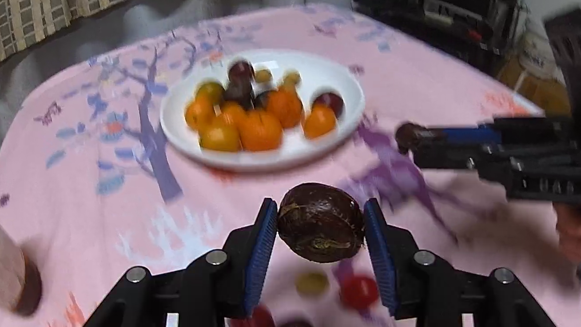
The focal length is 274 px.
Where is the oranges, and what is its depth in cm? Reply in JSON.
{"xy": [261, 131], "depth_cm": 26.1}
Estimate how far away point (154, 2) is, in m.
0.793
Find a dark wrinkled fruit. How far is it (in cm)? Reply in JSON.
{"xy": [321, 229], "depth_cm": 10.6}
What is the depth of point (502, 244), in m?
0.206
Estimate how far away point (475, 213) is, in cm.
23.7
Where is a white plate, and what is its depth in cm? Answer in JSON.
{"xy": [345, 78], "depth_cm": 37.2}
